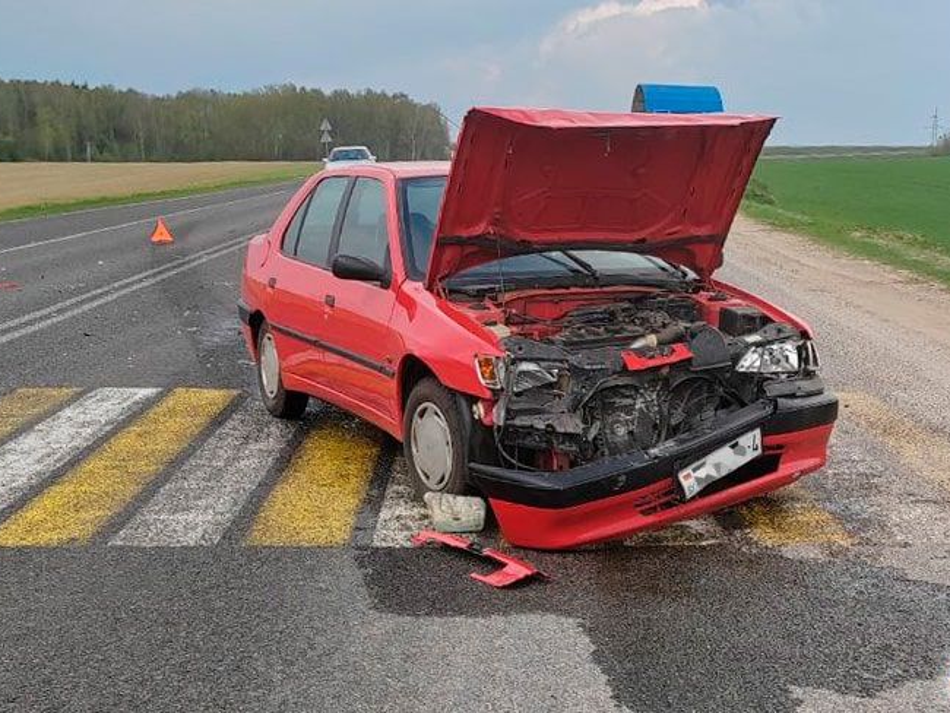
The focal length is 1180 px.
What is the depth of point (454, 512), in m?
5.164
